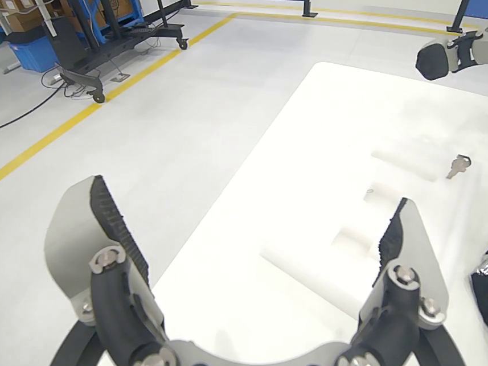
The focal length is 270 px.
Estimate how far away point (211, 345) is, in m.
0.27
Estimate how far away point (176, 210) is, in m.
1.13
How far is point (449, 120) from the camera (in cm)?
54.8
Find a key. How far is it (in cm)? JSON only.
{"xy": [460, 163], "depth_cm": 39.4}
